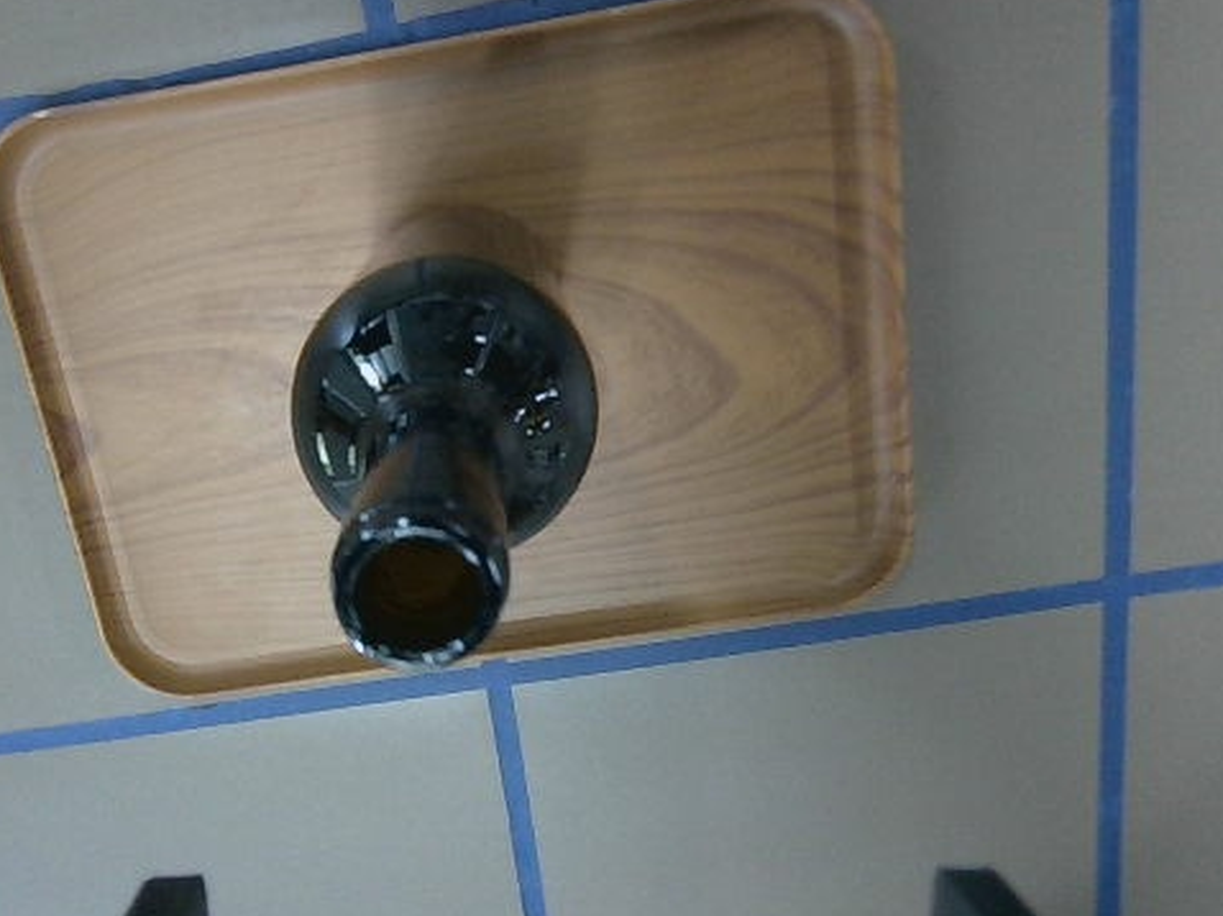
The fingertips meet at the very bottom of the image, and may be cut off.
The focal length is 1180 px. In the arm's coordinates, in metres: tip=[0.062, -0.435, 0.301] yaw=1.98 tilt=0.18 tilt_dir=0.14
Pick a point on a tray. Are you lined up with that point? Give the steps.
Tray: at (686, 159)
Going straight down, the gripper lands at: (540, 422)
Offset right in the picture ≈ 0.049 m
Offset up in the picture ≈ 0.092 m
Picture right, in the arm's axes = (cos(yaw), sin(yaw)) = (cos(1.98), sin(1.98)) = (-0.398, 0.917)
Picture up, in the arm's axes = (-sin(yaw), cos(yaw)) = (-0.917, -0.398)
Move = offset right · picture right + offset up · picture up = 0.049 · (-0.398, 0.917) + 0.092 · (-0.917, -0.398) = (-0.104, 0.008) m
New position = tip + move = (0.062, -0.435) + (-0.104, 0.008) = (-0.042, -0.427) m
Length of the move = √((-0.104)² + 0.008²) = 0.104 m
Lined up (within 0.02 m)? 0.104 ≥ 0.02, so no
